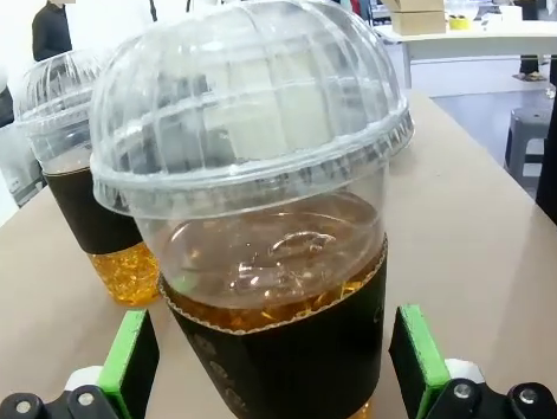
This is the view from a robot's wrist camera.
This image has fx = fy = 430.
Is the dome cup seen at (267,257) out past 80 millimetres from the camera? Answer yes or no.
yes
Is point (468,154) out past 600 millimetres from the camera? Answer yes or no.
no
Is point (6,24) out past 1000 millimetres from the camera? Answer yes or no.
yes
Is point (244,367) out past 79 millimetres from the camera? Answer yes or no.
yes
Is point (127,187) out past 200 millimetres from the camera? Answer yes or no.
no
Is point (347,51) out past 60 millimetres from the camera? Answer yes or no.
yes
